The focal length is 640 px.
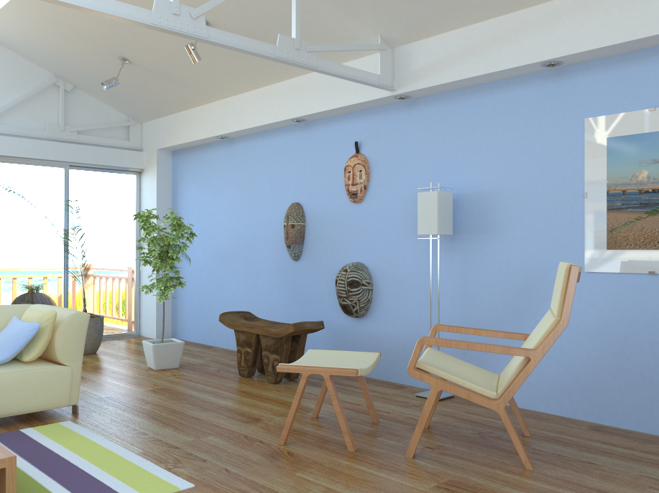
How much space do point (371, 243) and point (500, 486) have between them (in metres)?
2.65

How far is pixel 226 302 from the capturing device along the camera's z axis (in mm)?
6673

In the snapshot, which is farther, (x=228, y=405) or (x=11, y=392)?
(x=228, y=405)

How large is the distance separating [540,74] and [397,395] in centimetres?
239

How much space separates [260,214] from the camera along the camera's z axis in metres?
6.26

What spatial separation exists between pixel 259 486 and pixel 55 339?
1840mm

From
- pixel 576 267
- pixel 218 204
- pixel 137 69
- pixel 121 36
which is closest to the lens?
pixel 576 267

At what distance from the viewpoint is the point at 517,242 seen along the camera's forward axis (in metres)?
4.23

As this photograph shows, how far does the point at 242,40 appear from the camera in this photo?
3.81 meters

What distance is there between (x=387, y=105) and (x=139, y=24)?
7.41 feet

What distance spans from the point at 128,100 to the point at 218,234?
1854mm

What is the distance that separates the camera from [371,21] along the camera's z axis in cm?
452

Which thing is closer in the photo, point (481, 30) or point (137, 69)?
point (481, 30)

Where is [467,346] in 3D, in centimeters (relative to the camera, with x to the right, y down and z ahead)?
(67, 49, 311)

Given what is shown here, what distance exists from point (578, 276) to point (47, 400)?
310cm

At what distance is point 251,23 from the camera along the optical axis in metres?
4.95

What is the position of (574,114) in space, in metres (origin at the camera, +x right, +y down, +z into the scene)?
(1.52, -0.82, 3.95)

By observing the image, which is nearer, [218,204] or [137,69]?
[137,69]

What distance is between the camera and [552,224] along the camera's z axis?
13.3 ft

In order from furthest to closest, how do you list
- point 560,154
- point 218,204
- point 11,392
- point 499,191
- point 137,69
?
1. point 218,204
2. point 137,69
3. point 499,191
4. point 560,154
5. point 11,392

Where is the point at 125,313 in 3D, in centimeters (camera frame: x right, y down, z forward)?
(-242, 80, 755)

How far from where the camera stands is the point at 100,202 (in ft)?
24.1

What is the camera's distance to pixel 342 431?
10.8 ft
